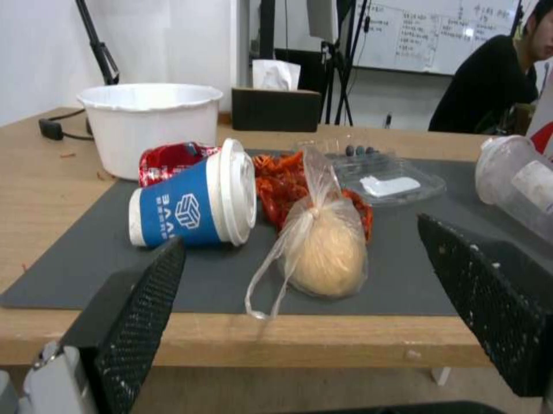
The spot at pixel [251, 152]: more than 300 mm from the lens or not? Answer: Yes
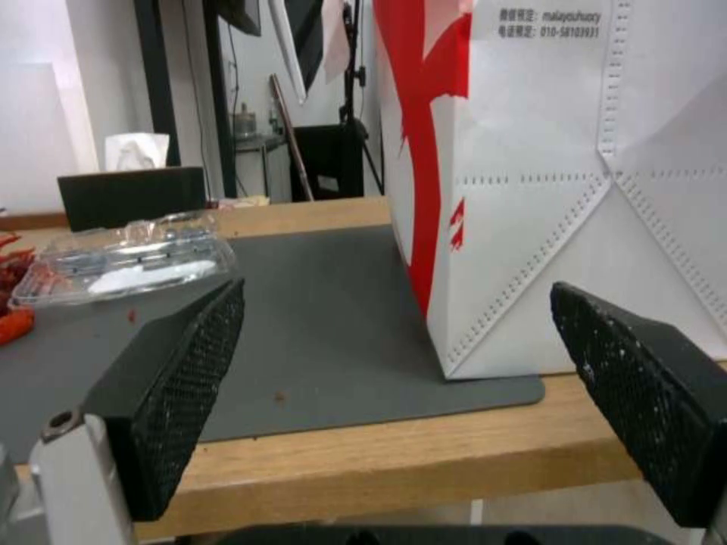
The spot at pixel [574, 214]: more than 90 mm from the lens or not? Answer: Yes
